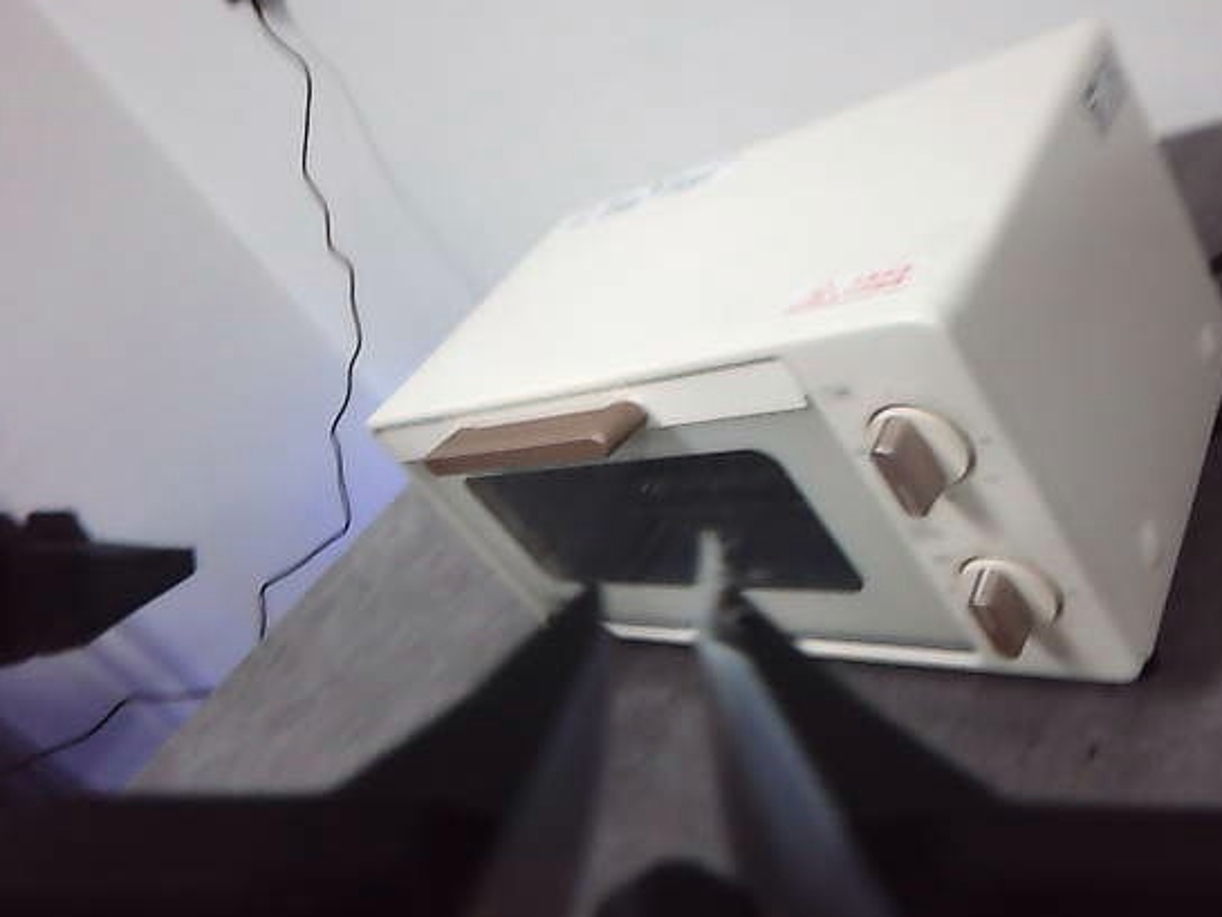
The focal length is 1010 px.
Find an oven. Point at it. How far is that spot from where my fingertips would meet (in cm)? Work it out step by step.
Where the fingertips would meet: at (662, 604), depth ≈ 13.4 cm
Oven: at (893, 256), depth ≈ 34.1 cm
Forward = object depth - fingertip depth = 34.1 - 13.4 = 20.7 cm
Right of the fingertips ≈ 7.8 cm
Down from the fingertips ≈ -7.8 cm
Total distance = √(forward² + right² + down²) = √(20.7² + 7.8² + (-7.8)²) = 23.5 cm
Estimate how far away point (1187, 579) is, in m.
0.426
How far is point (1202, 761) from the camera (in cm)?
36.5
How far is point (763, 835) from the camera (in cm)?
9.8
